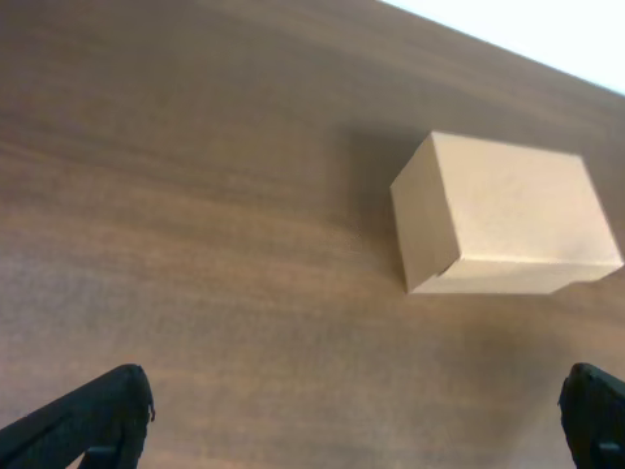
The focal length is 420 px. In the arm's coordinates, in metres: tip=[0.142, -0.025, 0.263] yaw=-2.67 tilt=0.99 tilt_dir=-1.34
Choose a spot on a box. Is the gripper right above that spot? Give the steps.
Box: pixel (504, 228)
Spot straight below the gripper: (233, 436)
Offset right in the picture ≈ 0.206 m
Offset up in the picture ≈ 0.175 m
Picture right, in the arm's axes = (cos(yaw), sin(yaw)) = (cos(-2.67), sin(-2.67)) = (-0.891, -0.454)
Picture up, in the arm's axes = (-sin(yaw), cos(yaw)) = (0.454, -0.891)
Move = offset right × picture right + offset up × picture up = 0.206 × (-0.891, -0.454) + 0.175 × (0.454, -0.891) = (-0.104, -0.249) m
New position = tip + move = (0.142, -0.025) + (-0.104, -0.249) = (0.038, -0.274) m
Distance to move = √((-0.104)² + (-0.249)²) = 0.270 m
Lined up (within 0.02 m)? 0.270 ≥ 0.02, so no
